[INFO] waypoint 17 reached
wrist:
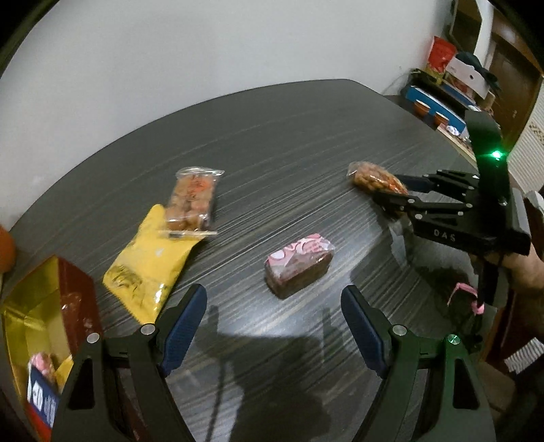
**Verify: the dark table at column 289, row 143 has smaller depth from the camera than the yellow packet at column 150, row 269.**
no

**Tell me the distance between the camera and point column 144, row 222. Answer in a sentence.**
The range from the camera to point column 144, row 222 is 17.1 cm.

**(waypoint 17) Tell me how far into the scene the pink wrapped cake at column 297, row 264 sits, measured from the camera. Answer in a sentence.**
The picture puts the pink wrapped cake at column 297, row 264 at a depth of 13.9 cm.

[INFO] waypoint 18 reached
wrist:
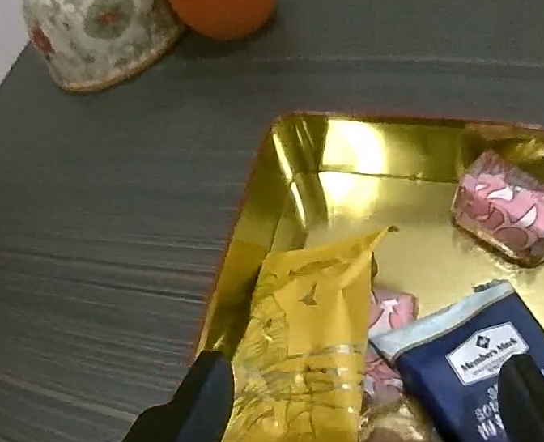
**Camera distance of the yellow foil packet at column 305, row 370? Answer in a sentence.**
In this image, the depth of the yellow foil packet at column 305, row 370 is roughly 16.5 cm.

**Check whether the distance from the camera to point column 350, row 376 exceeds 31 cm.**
no

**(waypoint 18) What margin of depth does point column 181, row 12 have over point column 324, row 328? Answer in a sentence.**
Depth-wise, point column 181, row 12 exceeds point column 324, row 328 by 14.5 cm.

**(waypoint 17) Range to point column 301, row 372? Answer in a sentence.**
In camera coordinates, point column 301, row 372 has a depth of 12.8 cm.

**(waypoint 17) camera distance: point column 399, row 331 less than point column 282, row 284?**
yes

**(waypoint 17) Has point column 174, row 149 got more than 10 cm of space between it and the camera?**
yes

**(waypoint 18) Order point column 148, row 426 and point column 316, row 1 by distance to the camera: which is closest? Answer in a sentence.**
Between point column 316, row 1 and point column 148, row 426, the nearer to the camera turns out to be point column 148, row 426.

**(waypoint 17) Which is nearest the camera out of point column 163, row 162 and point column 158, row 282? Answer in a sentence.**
Of point column 158, row 282 and point column 163, row 162, the one nearer the lens is point column 158, row 282.

